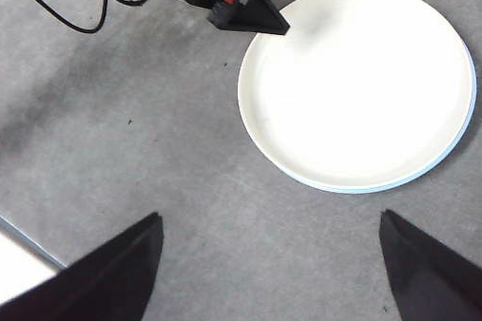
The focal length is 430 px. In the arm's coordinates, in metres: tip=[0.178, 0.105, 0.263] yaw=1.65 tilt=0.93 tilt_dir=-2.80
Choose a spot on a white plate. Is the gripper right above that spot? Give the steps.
White plate: pixel (358, 87)
Spot straight below the gripper: (372, 316)
Gap right in the image ≈ 0.010 m (as if seen from straight overhead; perspective puts the point's pixel left of the landing spot)
Gap up in the image ≈ 0.194 m
Image right, in the arm's axes = (cos(yaw), sin(yaw)) = (cos(1.65), sin(1.65)) = (-0.079, 0.997)
Image up, in the arm's axes = (-sin(yaw), cos(yaw)) = (-0.997, -0.079)
Move = gap right × image right + gap up × image up = 0.010 × (-0.079, 0.997) + 0.194 × (-0.997, -0.079) = (-0.194, -0.005) m
New position = tip + move = (0.178, 0.105) + (-0.194, -0.005) = (-0.016, 0.100) m
Length of the move = √((-0.194)² + (-0.005)²) = 0.194 m
Lined up (within 0.02 m)? 0.194 ≥ 0.02, so no
